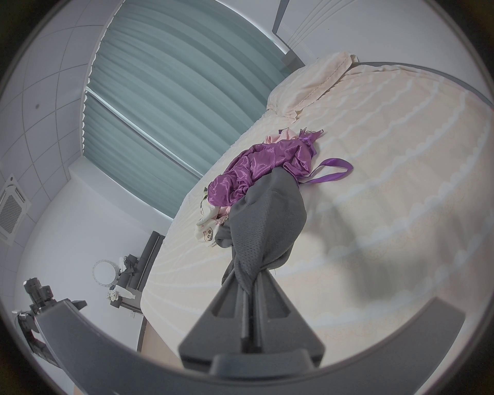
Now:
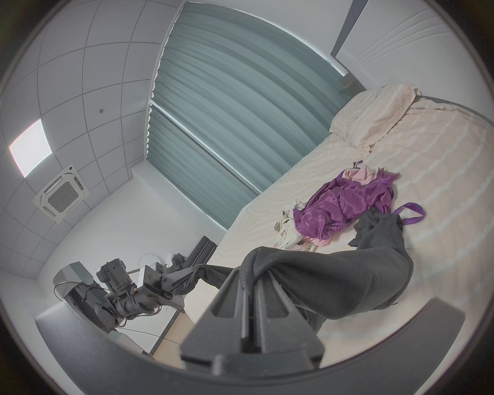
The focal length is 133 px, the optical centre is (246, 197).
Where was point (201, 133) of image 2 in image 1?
[136, 118]
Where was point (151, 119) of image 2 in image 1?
[86, 108]
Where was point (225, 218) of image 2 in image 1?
[171, 208]
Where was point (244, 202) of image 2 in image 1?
[187, 188]
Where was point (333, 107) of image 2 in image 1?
[273, 85]
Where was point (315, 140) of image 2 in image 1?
[254, 119]
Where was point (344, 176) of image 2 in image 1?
[265, 142]
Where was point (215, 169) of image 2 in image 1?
[154, 157]
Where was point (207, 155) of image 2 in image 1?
[144, 142]
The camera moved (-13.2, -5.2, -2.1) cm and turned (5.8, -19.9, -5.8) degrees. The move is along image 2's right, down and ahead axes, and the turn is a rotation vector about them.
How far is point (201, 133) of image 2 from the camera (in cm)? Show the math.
In image 1: (136, 118)
Lens distortion: too large to triangulate
Depth ≈ 183.3 cm
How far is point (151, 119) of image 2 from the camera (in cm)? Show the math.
In image 1: (86, 108)
Lens distortion: too large to triangulate
Depth ≈ 200.2 cm
